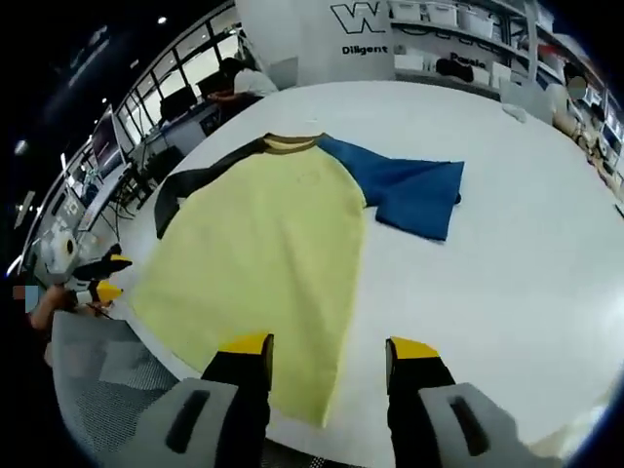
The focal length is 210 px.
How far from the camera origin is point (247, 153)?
1.273 feet

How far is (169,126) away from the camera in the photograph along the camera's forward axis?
1.635 m

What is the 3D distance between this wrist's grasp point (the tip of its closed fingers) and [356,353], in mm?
50

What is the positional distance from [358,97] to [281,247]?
2.016ft

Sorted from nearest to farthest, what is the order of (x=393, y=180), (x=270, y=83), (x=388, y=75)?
(x=393, y=180)
(x=270, y=83)
(x=388, y=75)

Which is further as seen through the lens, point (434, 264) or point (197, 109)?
point (197, 109)

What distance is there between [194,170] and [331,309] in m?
0.417

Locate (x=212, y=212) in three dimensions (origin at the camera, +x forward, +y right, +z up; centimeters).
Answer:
(30.6, -18.9, 5.5)

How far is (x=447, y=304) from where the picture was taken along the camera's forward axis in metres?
0.162

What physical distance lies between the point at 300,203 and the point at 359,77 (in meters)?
2.572

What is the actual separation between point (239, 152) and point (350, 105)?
0.359 m

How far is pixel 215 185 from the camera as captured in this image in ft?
1.161

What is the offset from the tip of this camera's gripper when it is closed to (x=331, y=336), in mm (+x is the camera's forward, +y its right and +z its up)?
(35, -5, -23)

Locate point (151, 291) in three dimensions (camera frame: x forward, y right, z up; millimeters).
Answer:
(236, -276, -74)

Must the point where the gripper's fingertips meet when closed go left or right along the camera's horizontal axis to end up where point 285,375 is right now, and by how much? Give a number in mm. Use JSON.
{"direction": "left", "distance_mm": 45}

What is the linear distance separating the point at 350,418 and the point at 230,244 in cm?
24.3

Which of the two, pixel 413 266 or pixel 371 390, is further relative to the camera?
pixel 413 266

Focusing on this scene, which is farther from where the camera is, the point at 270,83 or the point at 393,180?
the point at 270,83

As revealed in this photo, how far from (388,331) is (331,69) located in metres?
2.799

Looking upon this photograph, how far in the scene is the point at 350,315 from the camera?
0.577 ft

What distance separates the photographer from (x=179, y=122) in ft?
5.115

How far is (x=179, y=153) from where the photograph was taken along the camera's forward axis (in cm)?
181.1

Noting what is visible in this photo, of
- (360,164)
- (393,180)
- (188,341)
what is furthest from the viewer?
(360,164)

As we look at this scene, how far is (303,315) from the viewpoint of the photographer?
0.598 ft

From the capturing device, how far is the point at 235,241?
0.255m

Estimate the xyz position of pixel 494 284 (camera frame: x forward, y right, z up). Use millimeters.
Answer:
(158, 180, -42)

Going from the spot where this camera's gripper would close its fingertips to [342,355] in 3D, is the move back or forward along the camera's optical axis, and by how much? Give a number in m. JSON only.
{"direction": "forward", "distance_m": 0.028}
